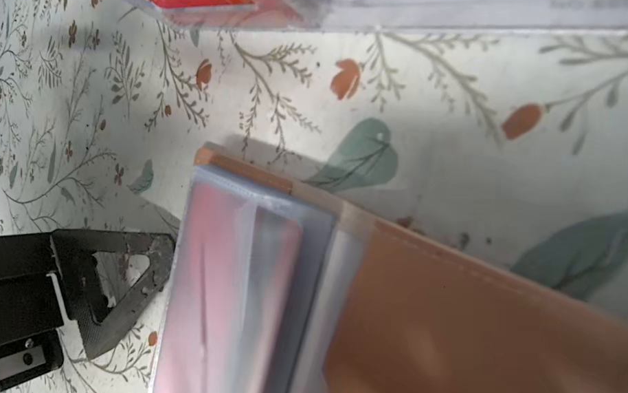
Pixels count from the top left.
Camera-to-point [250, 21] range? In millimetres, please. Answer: roughly 175 millimeters
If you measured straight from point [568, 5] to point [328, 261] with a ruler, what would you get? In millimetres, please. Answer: roughly 73 millimeters
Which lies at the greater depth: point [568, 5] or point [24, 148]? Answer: point [24, 148]
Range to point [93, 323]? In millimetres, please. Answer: roughly 213 millimeters
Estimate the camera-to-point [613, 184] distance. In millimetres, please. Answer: roughly 109 millimeters
